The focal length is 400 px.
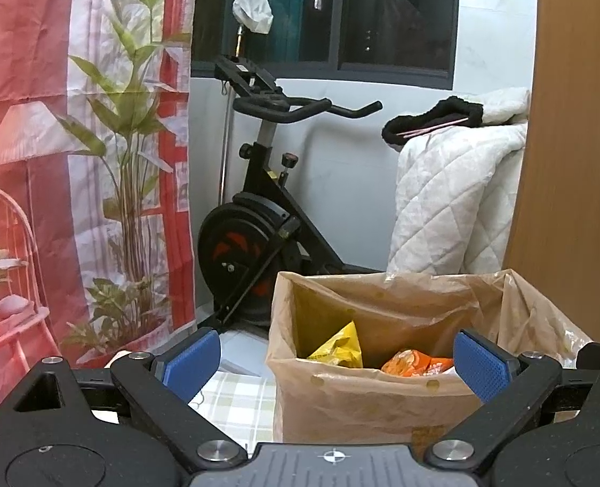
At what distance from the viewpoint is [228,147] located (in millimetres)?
1686

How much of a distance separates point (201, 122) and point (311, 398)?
150.0cm

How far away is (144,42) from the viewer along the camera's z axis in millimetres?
880

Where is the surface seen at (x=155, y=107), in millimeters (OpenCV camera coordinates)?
(-391, -360, 981)

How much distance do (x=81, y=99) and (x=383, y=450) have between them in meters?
0.971

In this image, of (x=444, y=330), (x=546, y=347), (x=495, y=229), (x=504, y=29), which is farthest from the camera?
(x=504, y=29)

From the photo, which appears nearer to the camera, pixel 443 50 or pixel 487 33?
pixel 487 33

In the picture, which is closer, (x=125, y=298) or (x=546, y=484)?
(x=546, y=484)

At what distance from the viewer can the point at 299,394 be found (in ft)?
0.964

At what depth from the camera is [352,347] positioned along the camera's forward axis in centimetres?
46.0

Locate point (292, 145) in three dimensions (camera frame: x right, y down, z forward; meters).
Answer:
(-0.033, -0.398, 1.606)

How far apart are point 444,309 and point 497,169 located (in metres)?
0.511

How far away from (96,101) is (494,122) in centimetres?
96.7

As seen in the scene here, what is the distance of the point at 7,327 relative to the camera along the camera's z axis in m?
0.726

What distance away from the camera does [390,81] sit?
4.553ft

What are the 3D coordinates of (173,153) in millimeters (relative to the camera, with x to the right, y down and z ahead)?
(-363, -254, 1082)

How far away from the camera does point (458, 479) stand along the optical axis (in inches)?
2.00

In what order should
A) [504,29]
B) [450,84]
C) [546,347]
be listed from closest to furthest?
[546,347] < [504,29] < [450,84]

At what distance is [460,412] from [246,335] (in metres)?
1.358

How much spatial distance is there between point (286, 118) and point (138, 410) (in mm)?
999

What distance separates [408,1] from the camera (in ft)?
4.227

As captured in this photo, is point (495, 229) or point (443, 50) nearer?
point (495, 229)

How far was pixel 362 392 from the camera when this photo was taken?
0.945 ft
